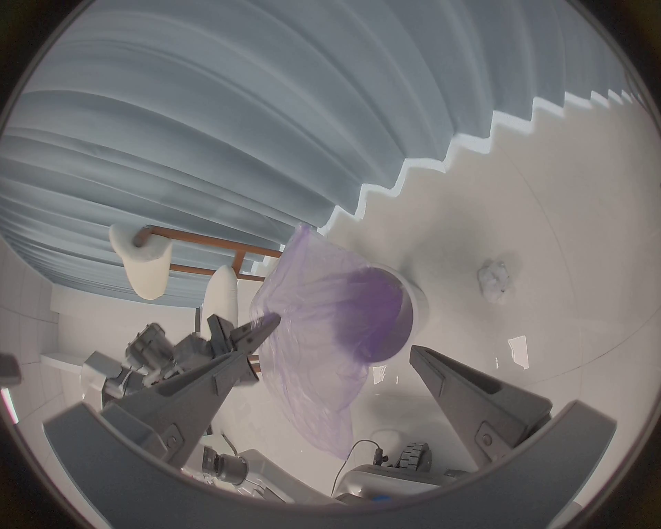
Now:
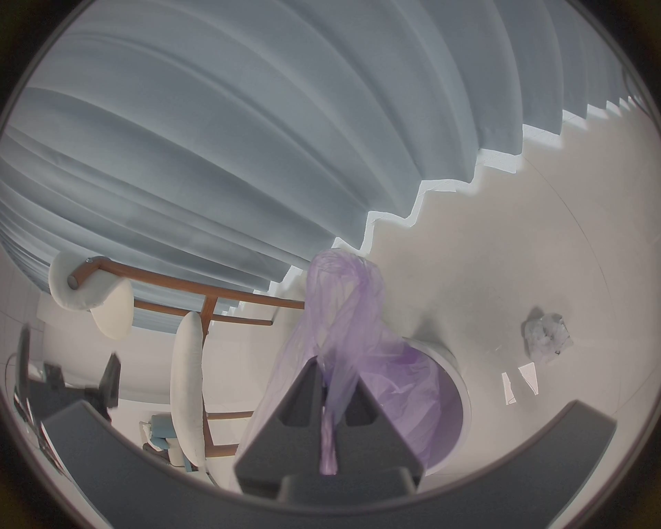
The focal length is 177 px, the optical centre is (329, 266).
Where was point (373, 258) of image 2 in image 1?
[364, 221]
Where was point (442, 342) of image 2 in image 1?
[415, 283]
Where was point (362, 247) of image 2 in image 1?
[356, 213]
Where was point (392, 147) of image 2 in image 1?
[377, 135]
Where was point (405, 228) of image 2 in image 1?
[391, 197]
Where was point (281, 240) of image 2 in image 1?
[292, 208]
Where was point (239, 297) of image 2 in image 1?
[263, 252]
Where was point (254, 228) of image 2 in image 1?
[271, 199]
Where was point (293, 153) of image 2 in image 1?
[301, 141]
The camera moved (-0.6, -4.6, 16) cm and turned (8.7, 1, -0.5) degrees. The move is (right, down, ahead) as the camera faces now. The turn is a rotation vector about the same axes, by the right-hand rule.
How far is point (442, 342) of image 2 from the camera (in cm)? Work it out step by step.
Match in image 1: (415, 283)
Lens distortion: too large to triangulate
Estimated depth: about 37.0 cm
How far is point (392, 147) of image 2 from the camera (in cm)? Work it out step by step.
Match in image 1: (377, 135)
Lens distortion: too large to triangulate
Estimated depth: about 36.1 cm
